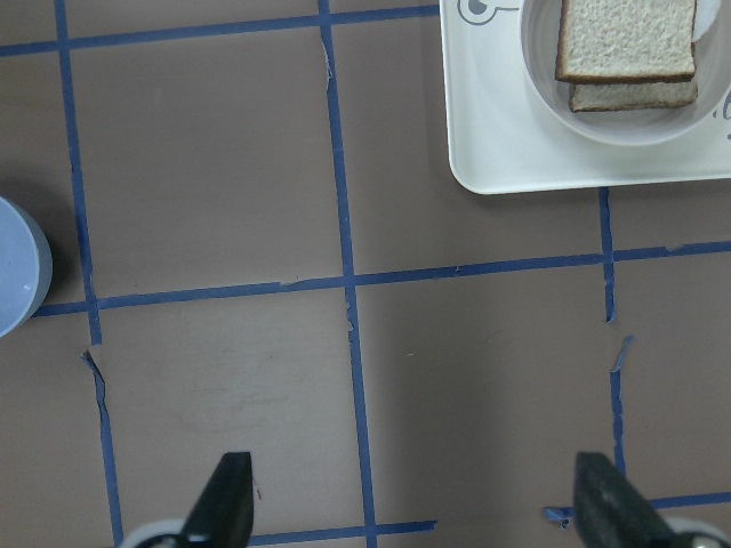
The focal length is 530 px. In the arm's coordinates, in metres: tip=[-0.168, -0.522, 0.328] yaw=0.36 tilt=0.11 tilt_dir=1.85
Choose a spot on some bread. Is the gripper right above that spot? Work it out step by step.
Bread: pixel (615, 40)
Going straight down, the gripper lands at: (382, 336)
Gap right in the image ≈ 0.199 m
Gap up in the image ≈ 0.251 m
Image right, in the arm's axes = (cos(yaw), sin(yaw)) = (cos(0.36), sin(0.36)) = (0.936, 0.352)
Image up, in the arm's axes = (-sin(yaw), cos(yaw)) = (-0.352, 0.936)
Move = gap right × image right + gap up × image up = 0.199 × (0.936, 0.352) + 0.251 × (-0.352, 0.936) = (0.098, 0.305) m
Goal = tip + move = (-0.168, -0.522) + (0.098, 0.305) = (-0.070, -0.217) m
Length of the move = √(0.098² + 0.305²) = 0.320 m
Lined up (within 0.02 m)? 0.320 ≥ 0.02, so no
